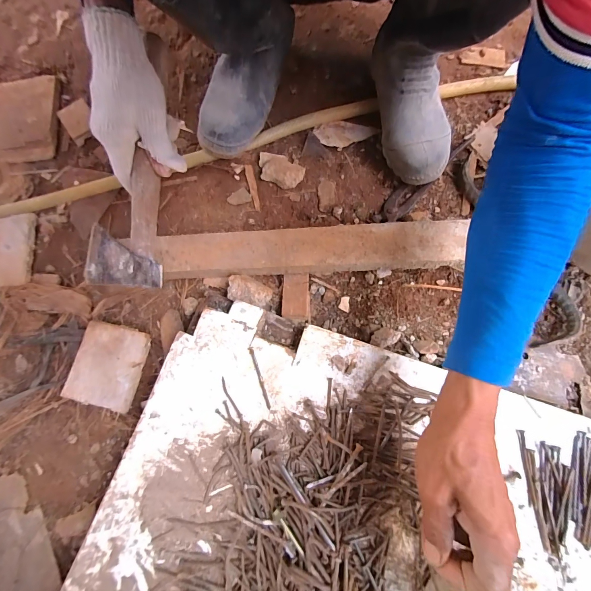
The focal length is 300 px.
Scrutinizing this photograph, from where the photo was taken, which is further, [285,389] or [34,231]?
[34,231]

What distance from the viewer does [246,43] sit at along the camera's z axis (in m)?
0.36

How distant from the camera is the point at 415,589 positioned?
0.30 meters

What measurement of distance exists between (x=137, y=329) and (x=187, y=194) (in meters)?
0.22

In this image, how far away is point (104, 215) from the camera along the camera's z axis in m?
0.47

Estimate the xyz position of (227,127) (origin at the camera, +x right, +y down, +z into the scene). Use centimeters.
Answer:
(-9.9, -24.4, 43.7)

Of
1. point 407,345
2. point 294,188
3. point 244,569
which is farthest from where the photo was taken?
point 294,188

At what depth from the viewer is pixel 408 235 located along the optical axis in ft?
1.29

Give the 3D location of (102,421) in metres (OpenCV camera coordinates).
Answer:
(-0.256, 0.167, 0.399)

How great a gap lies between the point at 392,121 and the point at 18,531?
711 mm

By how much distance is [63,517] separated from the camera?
0.36m

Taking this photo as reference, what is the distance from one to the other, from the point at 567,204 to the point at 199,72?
1.877 feet

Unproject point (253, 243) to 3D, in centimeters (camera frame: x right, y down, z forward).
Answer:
(-5.7, -7.0, 40.8)

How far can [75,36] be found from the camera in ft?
1.76

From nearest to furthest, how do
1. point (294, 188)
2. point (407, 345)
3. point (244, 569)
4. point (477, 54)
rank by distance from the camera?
point (244, 569) → point (407, 345) → point (294, 188) → point (477, 54)

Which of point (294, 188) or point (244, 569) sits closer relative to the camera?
point (244, 569)

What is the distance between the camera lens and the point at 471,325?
26.0cm

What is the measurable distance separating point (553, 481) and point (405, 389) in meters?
0.17

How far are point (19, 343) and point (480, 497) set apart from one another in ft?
1.85

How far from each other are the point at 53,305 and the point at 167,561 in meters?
0.36

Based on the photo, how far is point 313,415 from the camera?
1.140 ft

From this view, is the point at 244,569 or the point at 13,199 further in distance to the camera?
the point at 13,199

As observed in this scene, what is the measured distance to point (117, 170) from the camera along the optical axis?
0.34 m
